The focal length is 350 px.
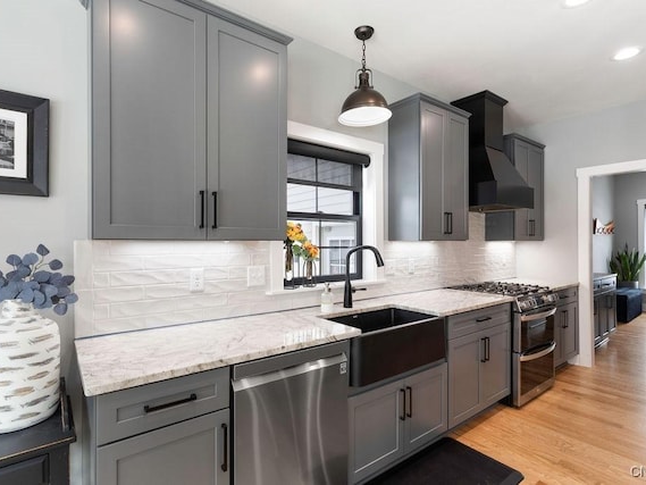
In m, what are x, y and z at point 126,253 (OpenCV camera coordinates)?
(-1.04, 0.06, 1.80)

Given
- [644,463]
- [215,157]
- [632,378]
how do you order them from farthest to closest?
[632,378] → [644,463] → [215,157]

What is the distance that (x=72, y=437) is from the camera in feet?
3.92

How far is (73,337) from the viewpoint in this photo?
165 centimetres

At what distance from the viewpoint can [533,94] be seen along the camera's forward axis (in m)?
3.60

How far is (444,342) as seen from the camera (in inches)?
94.9

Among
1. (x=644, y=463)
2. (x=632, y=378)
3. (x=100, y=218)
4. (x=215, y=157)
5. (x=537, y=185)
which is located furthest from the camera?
(x=537, y=185)

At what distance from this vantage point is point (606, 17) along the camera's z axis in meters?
2.37

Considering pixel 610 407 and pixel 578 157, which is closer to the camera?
pixel 610 407

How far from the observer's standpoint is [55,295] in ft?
4.33

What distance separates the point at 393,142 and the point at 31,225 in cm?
261

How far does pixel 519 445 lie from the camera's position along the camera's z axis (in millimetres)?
2507

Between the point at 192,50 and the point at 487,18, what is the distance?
1.93 metres

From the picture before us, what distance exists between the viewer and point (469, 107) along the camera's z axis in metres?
3.62

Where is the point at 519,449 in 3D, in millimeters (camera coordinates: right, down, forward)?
(1365, 1440, 2465)

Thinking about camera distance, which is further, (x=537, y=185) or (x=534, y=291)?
(x=537, y=185)

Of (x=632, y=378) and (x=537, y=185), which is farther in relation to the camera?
(x=537, y=185)

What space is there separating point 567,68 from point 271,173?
9.35 feet

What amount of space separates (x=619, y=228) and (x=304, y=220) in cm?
776

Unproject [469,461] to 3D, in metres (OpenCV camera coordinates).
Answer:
(0.95, 1.43, 2.29)

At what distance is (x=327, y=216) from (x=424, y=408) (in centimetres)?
152

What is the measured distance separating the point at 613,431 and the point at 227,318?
3.00m

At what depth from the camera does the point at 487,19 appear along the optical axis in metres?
2.35
